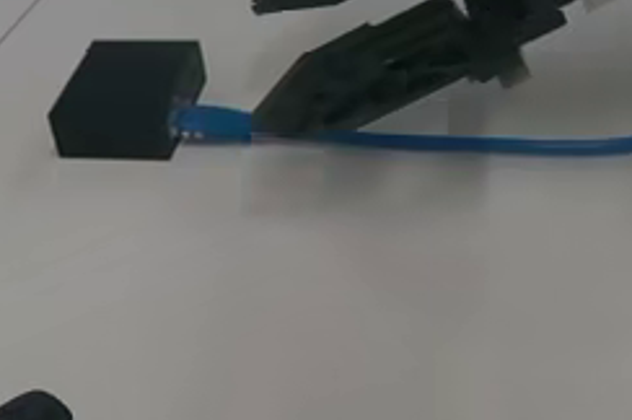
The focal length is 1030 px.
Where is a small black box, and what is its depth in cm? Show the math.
Pixel: (112, 110)
Endpoints: (58, 101), (195, 101)
Apparent span = 195 - 58 = 137 px
Physical span: about 5.1 cm
Distance = focal length * physical span / apparent span = 1030 * 5.1 / 137 = 38.3 cm
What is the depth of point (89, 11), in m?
0.46
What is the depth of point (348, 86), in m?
0.33
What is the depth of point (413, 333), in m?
0.30
